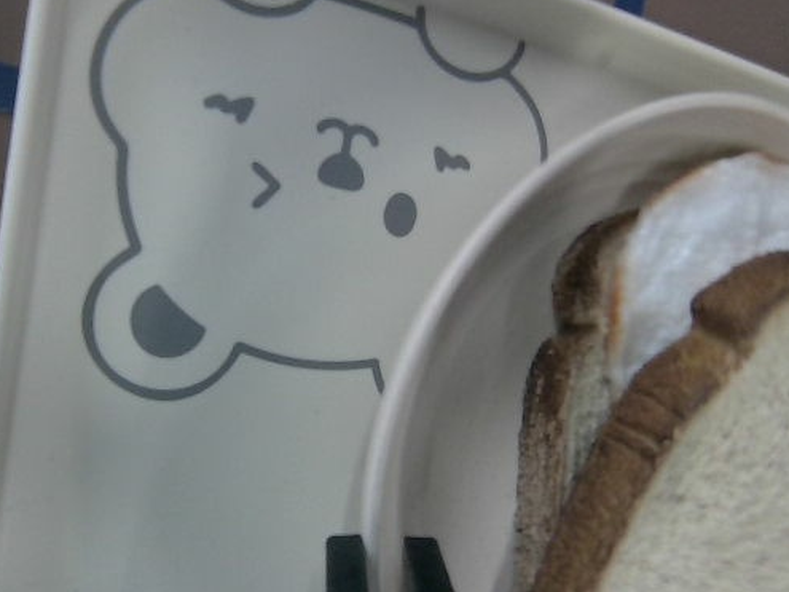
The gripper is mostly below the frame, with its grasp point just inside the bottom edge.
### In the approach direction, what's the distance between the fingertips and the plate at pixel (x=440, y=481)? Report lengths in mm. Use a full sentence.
The remaining forward travel before the fingers are even with the plate at pixel (x=440, y=481) is 28 mm.

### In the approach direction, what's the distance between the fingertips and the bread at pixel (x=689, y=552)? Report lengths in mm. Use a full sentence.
The remaining forward travel before the fingers are even with the bread at pixel (x=689, y=552) is 17 mm.

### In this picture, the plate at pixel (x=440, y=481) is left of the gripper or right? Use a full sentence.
Aligning the TCP with the plate at pixel (x=440, y=481) requires a shift to the right.

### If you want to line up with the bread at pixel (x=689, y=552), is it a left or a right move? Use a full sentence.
The side of the gripper that the bread at pixel (x=689, y=552) is on is the right.

